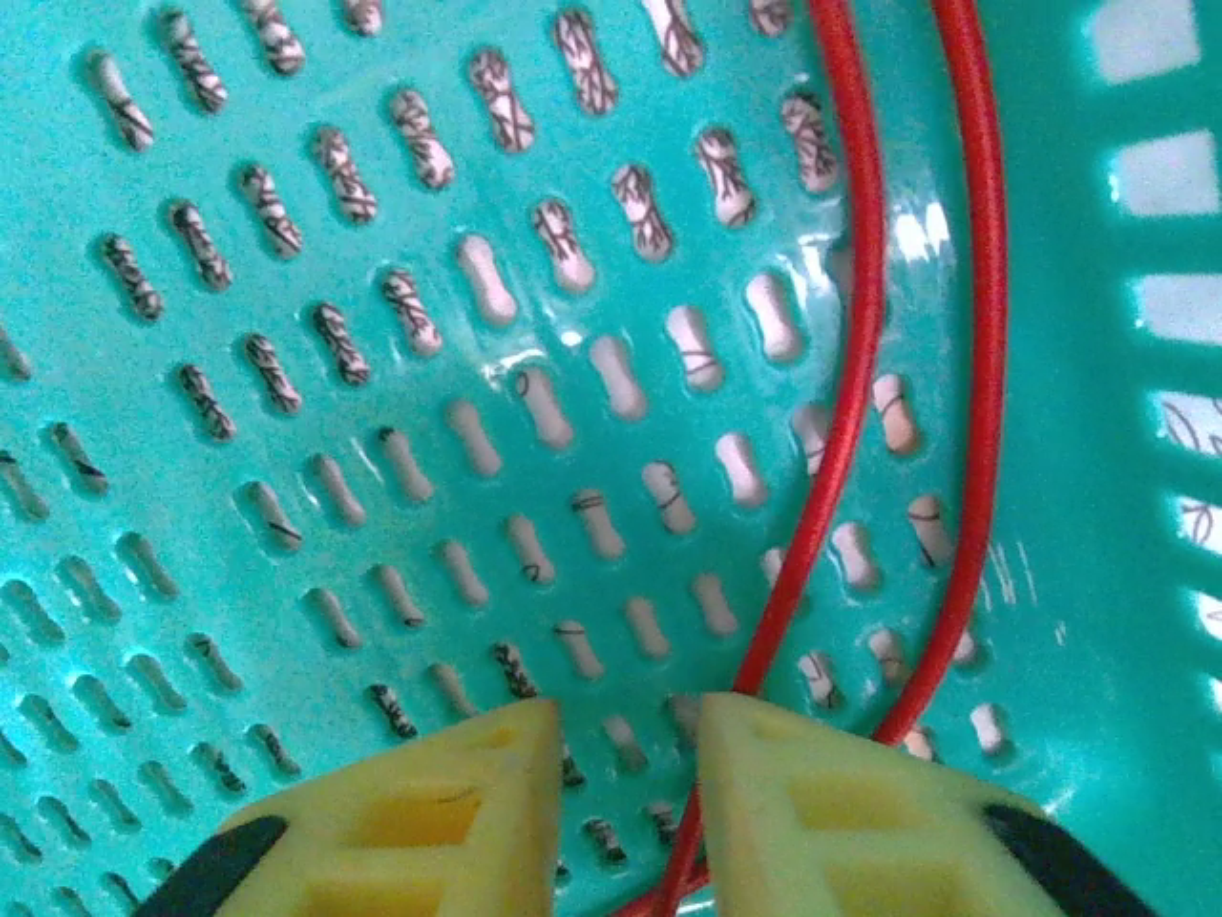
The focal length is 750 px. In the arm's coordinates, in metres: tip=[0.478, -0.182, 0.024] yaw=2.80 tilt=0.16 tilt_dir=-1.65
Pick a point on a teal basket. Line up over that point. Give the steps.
Teal basket: at (264, 587)
Spot straight below the gripper: (632, 718)
Gap right in the picture ≈ -0.046 m
Gap up in the picture ≈ 0.019 m
Picture right, in the arm's axes = (cos(yaw), sin(yaw)) = (cos(2.80), sin(2.80)) = (-0.942, 0.335)
Picture up, in the arm's axes = (-sin(yaw), cos(yaw)) = (-0.335, -0.942)
Move = gap right × picture right + gap up × picture up = -0.046 × (-0.942, 0.335) + 0.019 × (-0.335, -0.942) = (0.037, -0.033) m
Target = tip + move = (0.478, -0.182) + (0.037, -0.033) = (0.515, -0.215) m
Distance to move = √(0.037² + (-0.033)²) = 0.050 m
Lined up to begin with (within 0.02 m)? 0.050 ≥ 0.02, so no
